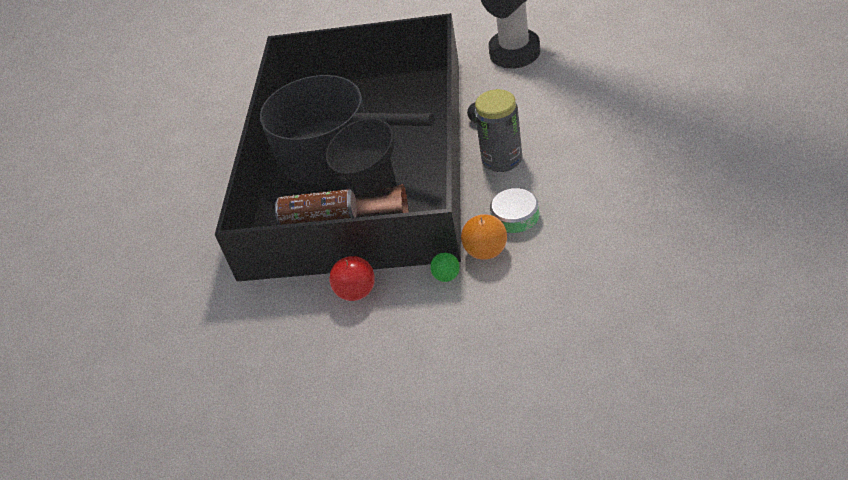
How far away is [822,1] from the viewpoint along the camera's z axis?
1827 mm

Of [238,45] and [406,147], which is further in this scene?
[238,45]

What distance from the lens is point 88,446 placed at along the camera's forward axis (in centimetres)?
131.9

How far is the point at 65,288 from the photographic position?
1.573 metres

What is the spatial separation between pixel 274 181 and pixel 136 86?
0.559 meters

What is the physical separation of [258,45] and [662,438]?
136.0 centimetres

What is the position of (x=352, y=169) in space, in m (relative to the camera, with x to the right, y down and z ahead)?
(-0.129, -0.127, 1.547)

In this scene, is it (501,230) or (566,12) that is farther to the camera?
(566,12)

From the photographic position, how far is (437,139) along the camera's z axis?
1701 mm

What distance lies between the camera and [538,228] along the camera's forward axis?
149.2 centimetres

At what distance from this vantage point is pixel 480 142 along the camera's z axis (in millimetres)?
1579

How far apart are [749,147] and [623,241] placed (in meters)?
0.325

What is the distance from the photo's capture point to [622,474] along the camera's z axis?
45.33 inches

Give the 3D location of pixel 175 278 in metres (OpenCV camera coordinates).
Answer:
(-0.449, 0.070, 1.546)

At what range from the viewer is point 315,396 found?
1.318 metres

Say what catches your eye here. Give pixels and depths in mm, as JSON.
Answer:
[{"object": "can", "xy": [316, 207], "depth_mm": 1462}, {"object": "pot", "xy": [316, 117], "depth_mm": 1783}]

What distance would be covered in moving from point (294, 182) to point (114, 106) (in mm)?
578

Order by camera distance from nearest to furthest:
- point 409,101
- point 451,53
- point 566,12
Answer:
point 451,53
point 409,101
point 566,12
